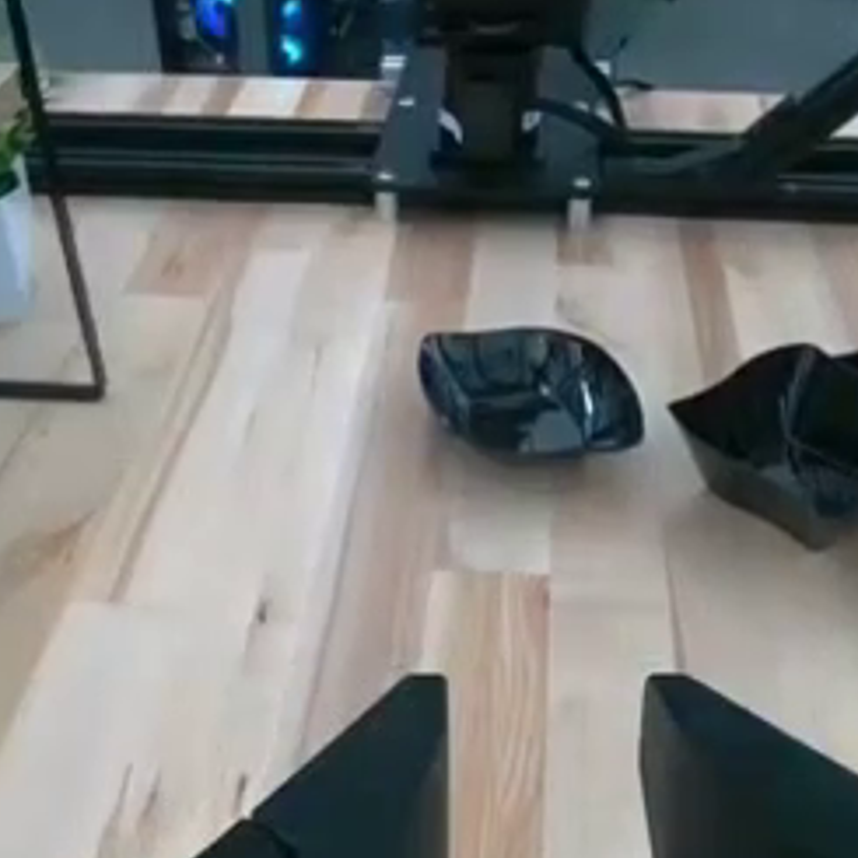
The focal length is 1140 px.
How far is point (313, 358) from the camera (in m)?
0.54
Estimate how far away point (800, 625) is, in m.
0.41
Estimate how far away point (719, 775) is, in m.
0.08
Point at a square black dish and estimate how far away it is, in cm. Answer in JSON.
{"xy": [530, 390], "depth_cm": 47.4}
